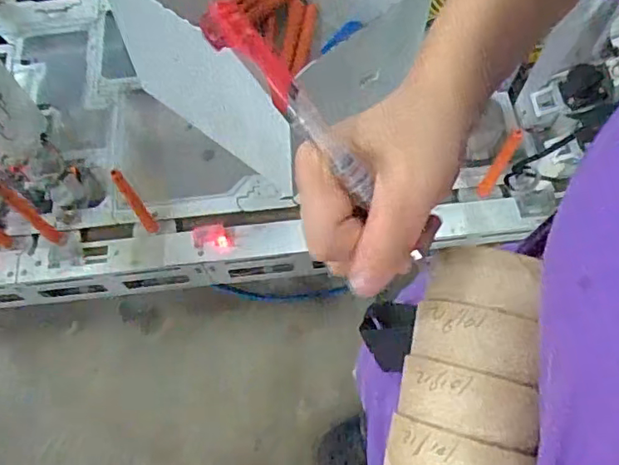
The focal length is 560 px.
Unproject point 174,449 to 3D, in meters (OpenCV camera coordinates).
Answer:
(-0.322, 0.515, 1.320)

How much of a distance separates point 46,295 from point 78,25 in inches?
27.76

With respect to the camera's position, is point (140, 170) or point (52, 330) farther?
point (52, 330)

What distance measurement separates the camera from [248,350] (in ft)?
4.50

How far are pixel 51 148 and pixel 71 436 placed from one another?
2.362 feet

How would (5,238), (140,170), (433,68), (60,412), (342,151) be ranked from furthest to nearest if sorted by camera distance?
(60,412)
(140,170)
(5,238)
(433,68)
(342,151)

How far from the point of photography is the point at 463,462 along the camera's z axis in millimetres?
237

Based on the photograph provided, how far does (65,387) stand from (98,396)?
87 mm

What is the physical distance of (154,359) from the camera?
1354mm

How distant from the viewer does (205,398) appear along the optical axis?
135.4cm

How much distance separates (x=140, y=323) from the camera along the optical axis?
52.95 inches

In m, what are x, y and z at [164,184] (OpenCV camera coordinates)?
(-0.332, -0.111, 1.271)

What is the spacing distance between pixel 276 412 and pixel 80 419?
502 mm

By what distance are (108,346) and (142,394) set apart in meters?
0.18

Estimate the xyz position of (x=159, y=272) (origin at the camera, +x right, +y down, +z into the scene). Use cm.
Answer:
(-28.6, 7.6, 105.3)

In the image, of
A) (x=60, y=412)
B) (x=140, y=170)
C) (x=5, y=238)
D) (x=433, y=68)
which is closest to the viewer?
(x=433, y=68)

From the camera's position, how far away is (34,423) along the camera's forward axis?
1.38 m

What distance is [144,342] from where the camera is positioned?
4.428 ft

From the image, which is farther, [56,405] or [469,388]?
[56,405]

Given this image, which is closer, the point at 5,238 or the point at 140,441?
the point at 5,238

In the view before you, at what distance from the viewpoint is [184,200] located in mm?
1079

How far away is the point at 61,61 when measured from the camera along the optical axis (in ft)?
4.54

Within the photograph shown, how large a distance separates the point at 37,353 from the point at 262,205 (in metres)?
0.79
